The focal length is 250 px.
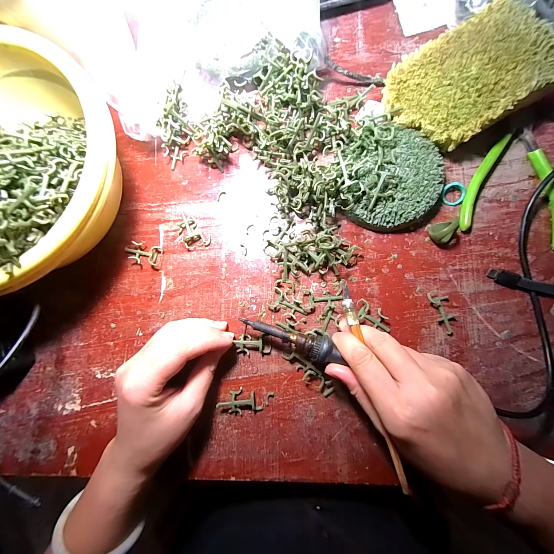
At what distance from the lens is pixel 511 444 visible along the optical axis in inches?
6.95

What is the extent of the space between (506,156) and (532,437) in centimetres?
27.5

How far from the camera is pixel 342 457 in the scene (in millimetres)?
237

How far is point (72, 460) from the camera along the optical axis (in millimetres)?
251

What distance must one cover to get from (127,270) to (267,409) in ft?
0.685

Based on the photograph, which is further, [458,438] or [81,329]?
[81,329]

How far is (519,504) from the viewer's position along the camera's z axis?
16.4cm

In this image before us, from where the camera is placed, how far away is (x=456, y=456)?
15.9 cm

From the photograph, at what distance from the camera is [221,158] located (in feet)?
0.895

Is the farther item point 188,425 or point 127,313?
point 127,313

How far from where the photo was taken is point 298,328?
252mm

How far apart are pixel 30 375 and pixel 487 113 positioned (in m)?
0.516

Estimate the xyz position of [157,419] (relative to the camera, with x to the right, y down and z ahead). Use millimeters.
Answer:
(-93, 111, 193)

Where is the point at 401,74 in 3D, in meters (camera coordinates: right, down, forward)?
(0.119, -0.195, 0.238)

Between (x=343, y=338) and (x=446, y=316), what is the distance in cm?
11.3

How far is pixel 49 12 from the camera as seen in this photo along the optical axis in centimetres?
20.6

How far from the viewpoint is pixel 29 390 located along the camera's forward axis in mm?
262

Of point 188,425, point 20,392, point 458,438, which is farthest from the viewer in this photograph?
point 20,392

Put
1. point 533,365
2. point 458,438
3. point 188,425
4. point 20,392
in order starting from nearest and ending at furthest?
1. point 458,438
2. point 188,425
3. point 533,365
4. point 20,392

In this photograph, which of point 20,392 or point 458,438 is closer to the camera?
point 458,438

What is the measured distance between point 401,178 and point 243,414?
0.277 meters

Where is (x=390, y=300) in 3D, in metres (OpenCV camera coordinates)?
(0.114, 0.023, 0.248)

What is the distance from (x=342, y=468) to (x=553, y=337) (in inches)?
9.31
